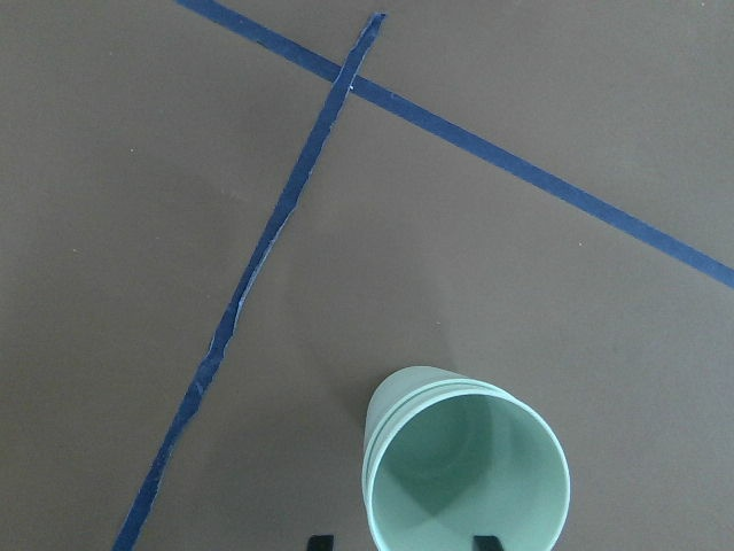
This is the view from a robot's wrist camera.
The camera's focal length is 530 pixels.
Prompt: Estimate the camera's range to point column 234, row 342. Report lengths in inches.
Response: 11.2 inches.

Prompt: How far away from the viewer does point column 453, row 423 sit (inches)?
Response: 11.0 inches.

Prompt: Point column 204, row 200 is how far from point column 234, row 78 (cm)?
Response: 6.6 centimetres.

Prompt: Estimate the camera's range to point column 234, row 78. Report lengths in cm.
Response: 28.1 centimetres.

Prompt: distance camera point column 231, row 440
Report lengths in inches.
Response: 11.3 inches.

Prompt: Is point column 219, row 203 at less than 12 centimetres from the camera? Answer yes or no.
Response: No.

